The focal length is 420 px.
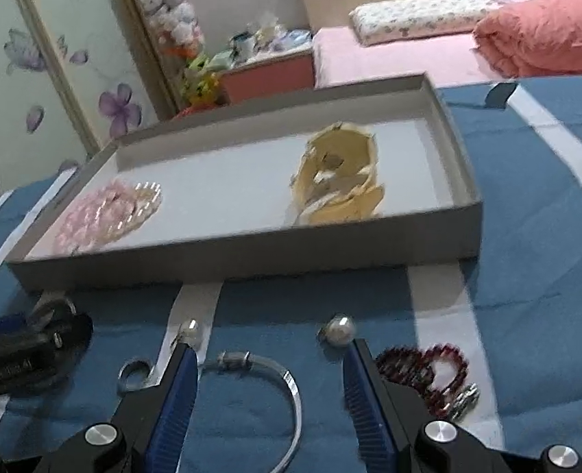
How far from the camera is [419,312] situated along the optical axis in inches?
7.51

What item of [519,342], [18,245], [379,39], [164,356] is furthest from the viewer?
[379,39]

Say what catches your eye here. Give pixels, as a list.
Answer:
- dark red bead bracelet [436, 370]
- ring [134, 376]
- thin silver bangle [291, 405]

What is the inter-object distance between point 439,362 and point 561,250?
0.319 ft

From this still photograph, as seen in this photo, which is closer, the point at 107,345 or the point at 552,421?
the point at 552,421

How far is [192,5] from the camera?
1989mm

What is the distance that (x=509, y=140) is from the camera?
0.289 metres

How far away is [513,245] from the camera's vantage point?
206 mm

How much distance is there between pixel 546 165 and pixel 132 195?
0.319m

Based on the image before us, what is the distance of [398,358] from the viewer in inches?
6.70

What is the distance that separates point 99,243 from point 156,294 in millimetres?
97

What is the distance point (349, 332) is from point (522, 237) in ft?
0.367

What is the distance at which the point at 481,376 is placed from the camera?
15.5 cm

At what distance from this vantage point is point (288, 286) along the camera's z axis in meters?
0.227

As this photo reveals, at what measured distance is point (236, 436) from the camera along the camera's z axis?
0.163 m

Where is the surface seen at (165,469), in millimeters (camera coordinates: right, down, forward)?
(-26, 49, 76)

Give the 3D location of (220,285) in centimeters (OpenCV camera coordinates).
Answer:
(-4.1, 2.8, 24.2)

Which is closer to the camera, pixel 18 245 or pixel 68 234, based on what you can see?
pixel 18 245
